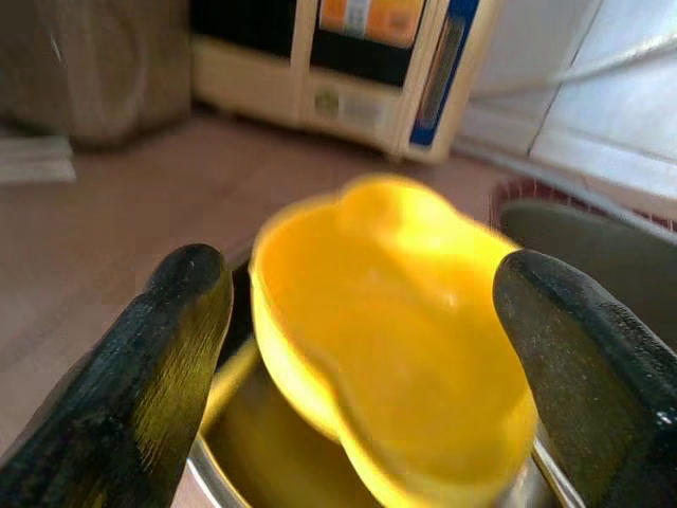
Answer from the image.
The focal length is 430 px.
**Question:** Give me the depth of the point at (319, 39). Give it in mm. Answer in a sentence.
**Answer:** It's about 302 mm away.

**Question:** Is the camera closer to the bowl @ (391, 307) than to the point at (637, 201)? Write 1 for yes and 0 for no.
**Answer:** 1

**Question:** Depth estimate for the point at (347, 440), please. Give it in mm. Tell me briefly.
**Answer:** Depth: 100 mm.

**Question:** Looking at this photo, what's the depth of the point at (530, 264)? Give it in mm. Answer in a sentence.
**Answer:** It's about 92 mm away.

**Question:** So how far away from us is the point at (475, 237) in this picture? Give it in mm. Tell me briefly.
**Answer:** Maybe 174 mm.

